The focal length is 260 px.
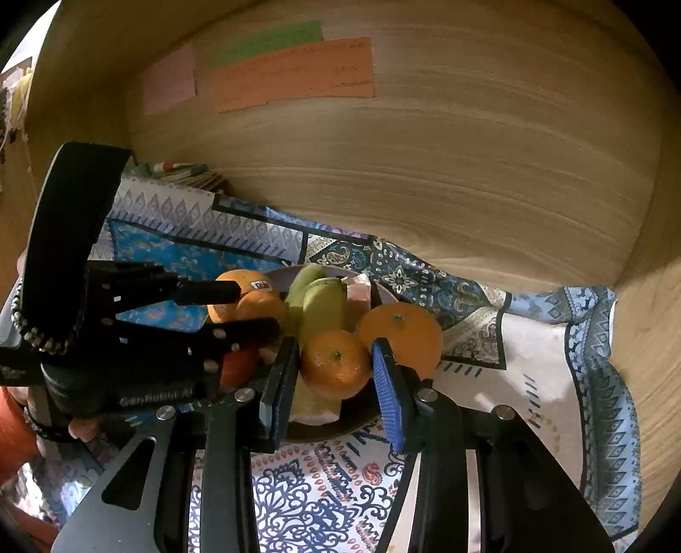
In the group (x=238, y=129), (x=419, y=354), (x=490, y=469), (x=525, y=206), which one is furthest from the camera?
(x=238, y=129)

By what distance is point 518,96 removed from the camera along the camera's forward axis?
13.7cm

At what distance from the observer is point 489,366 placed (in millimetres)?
205

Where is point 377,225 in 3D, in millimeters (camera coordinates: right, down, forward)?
(50, -62, 284)

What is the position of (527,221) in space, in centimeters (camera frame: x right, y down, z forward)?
(19.3, -5.9, 20.3)

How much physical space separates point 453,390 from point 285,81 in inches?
13.16

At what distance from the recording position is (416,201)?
0.248 m

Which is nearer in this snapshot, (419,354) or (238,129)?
(419,354)

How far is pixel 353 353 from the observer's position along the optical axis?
0.364 ft

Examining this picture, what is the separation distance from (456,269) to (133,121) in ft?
1.912

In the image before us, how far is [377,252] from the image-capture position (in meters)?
0.292

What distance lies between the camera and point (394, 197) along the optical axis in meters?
0.255

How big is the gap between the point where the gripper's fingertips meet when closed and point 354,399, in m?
0.075

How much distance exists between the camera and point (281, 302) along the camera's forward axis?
0.650ft

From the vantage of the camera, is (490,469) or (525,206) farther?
(525,206)

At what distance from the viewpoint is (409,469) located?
0.145 m

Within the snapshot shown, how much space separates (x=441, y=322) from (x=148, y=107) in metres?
0.537

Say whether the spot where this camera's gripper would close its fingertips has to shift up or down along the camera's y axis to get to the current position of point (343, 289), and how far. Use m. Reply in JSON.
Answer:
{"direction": "up", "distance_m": 0.031}

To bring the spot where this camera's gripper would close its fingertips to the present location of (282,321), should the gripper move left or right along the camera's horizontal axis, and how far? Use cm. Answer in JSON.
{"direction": "left", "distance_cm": 3.9}

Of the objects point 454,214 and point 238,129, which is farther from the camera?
point 238,129

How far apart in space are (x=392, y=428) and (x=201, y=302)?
6.01 inches

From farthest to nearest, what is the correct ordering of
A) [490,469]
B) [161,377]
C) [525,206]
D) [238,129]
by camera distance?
[238,129] → [525,206] → [161,377] → [490,469]

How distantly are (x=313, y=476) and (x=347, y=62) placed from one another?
0.339 meters

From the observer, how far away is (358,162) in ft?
0.810

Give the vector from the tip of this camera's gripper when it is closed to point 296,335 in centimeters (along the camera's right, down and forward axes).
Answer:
(-2.9, 0.4, 6.6)

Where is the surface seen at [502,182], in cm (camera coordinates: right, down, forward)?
(15.7, -9.2, 19.4)

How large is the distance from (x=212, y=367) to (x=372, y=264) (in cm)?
22.5
